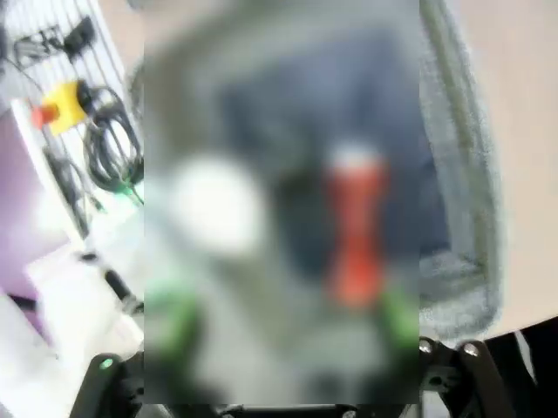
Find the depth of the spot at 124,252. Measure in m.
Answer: 0.436 metres
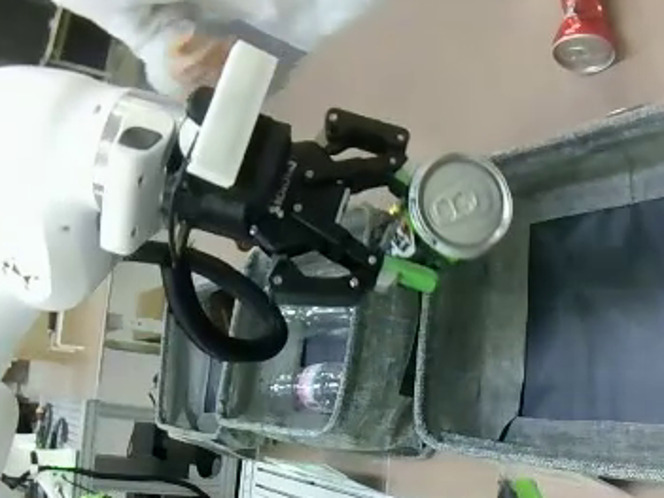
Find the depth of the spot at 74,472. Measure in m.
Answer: 2.133 metres
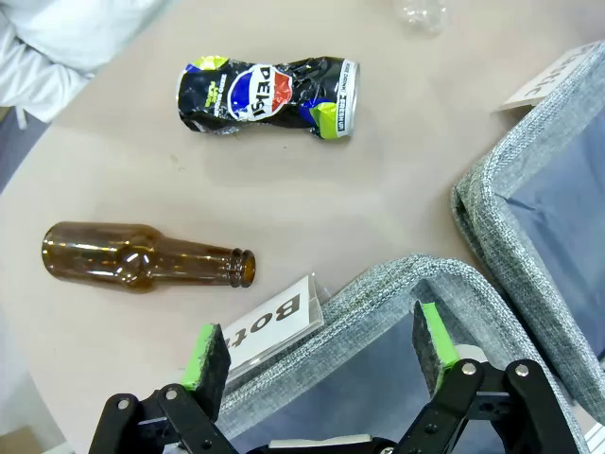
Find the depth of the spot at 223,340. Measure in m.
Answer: 0.141 metres
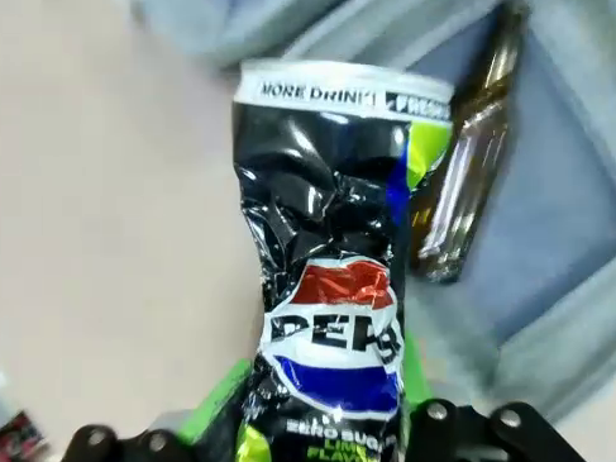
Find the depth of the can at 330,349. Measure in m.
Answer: 0.114 metres
